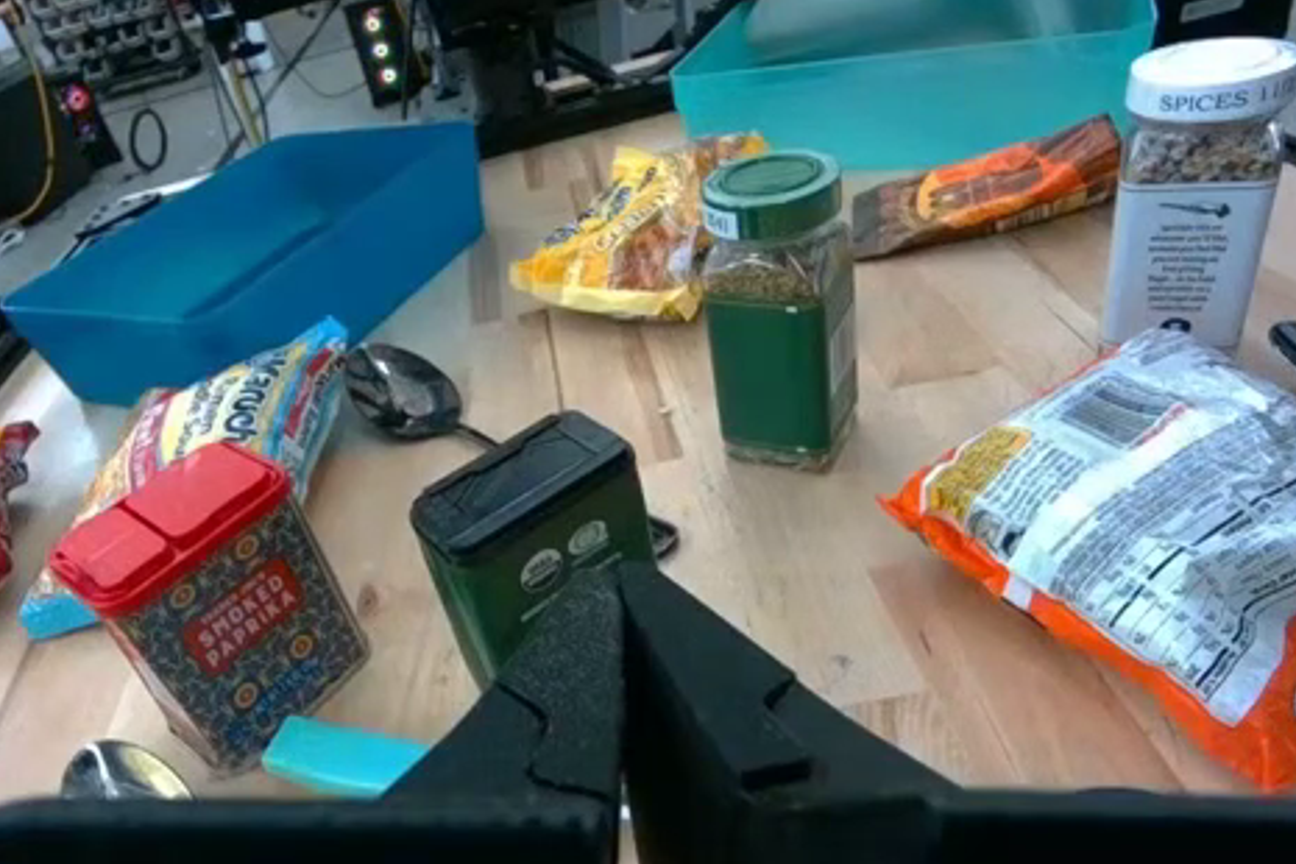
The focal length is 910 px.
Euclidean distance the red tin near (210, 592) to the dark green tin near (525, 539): 4 in
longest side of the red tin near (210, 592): 4 in
